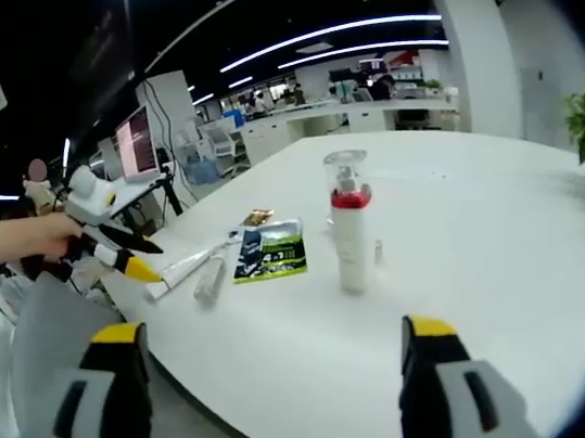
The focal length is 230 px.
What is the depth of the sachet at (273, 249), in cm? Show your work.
Physical size ≈ 11.3 cm
Endpoints: (239, 255), (304, 245)
Size in pixels = √((304 − 239)² + (255 − 245)²) = 66 px
Distance = focal length × physical size ÷ size in pixels = 230 × 11.3 ÷ 66 = 39.4 cm
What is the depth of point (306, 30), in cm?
352.9
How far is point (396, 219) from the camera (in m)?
0.36
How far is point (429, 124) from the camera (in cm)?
235.2
